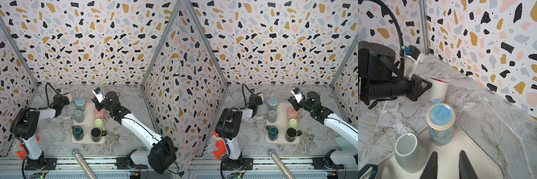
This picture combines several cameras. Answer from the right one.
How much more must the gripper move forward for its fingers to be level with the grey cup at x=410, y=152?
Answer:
103 millimetres
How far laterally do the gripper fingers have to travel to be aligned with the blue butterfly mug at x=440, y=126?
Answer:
Left: 23 millimetres
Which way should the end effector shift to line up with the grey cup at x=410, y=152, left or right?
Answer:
Left
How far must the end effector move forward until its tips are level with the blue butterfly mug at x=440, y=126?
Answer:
155 millimetres
